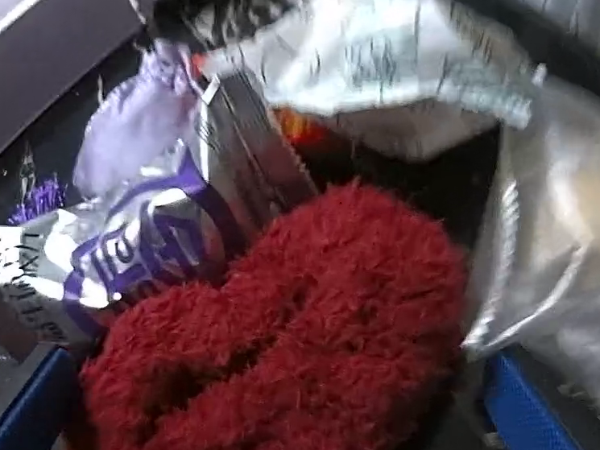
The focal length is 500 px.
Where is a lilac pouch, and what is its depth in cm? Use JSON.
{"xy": [145, 113], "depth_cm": 17.4}
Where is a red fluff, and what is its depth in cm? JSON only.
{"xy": [234, 401], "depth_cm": 9.7}
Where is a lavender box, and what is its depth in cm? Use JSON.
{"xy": [29, 19], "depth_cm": 24.0}
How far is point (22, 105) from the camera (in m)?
0.261
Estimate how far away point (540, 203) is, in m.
0.106
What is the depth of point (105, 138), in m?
0.176
